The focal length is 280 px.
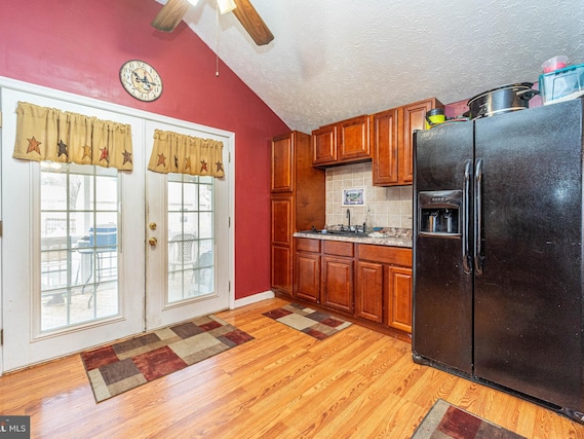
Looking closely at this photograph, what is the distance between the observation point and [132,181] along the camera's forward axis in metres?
2.55

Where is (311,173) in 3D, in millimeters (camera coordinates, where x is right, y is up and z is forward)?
(256, 608, 3677)

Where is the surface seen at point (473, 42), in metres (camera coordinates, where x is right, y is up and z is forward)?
(1.42, 1.38, 2.21)

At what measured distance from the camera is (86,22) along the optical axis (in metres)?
2.28

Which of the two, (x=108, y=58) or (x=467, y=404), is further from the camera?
(x=108, y=58)

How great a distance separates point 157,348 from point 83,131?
1905mm

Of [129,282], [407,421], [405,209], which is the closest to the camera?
[407,421]

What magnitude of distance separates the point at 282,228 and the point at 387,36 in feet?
7.42

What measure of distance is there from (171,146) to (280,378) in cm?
230

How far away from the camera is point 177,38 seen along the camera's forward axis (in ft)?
9.27

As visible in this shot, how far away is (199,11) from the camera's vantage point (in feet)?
8.97

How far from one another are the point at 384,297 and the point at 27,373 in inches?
113

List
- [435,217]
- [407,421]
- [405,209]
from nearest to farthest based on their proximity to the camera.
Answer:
[407,421]
[435,217]
[405,209]

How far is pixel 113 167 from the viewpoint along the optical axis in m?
2.40

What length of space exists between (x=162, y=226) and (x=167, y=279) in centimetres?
54

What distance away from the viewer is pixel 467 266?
1.90 metres

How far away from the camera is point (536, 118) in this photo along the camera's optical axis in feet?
5.42

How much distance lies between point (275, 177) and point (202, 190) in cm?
100

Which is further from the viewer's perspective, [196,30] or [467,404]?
[196,30]

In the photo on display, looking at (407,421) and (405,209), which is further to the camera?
(405,209)

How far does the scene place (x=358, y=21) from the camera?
90.8 inches

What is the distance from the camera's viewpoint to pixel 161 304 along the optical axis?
2.77 metres

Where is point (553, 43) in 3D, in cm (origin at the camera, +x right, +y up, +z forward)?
(191, 128, 207)
